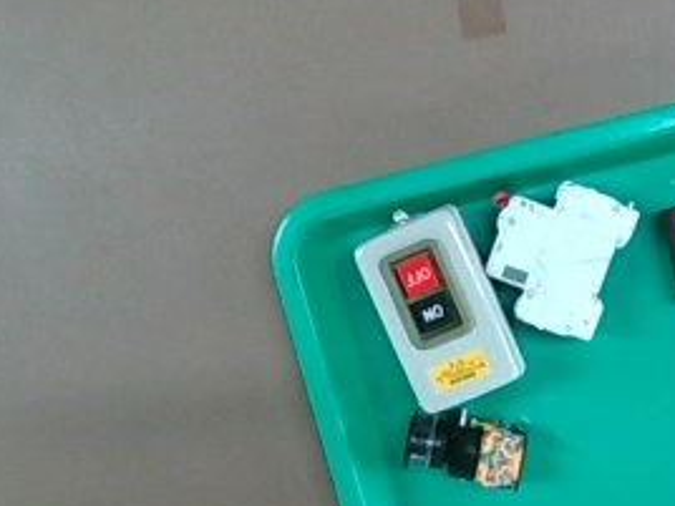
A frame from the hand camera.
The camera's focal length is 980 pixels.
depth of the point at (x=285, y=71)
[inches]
22.3 in.
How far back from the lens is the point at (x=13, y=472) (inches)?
24.2 in.
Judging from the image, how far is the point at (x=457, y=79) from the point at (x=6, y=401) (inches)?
12.8 in.
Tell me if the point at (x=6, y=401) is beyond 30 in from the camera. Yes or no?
No.
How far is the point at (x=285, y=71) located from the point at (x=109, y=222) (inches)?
5.2 in.
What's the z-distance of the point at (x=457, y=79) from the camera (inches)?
21.5 in.
